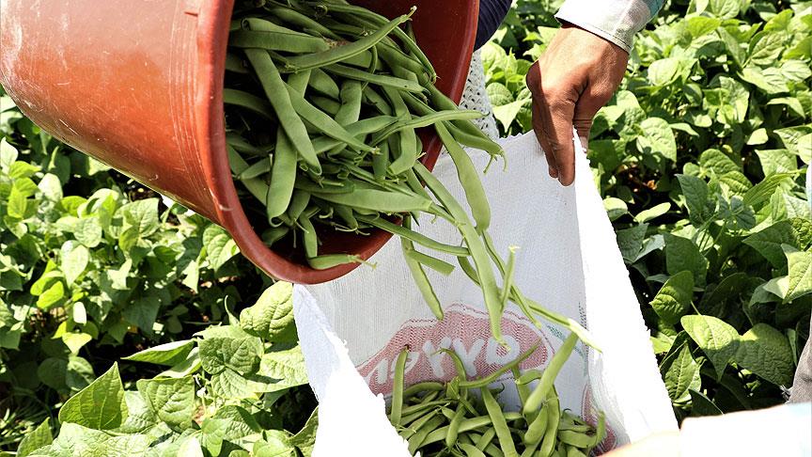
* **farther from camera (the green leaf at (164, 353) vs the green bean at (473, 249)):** green leaf
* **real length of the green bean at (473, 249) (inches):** 6.8
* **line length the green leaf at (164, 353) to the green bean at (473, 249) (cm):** 46.1
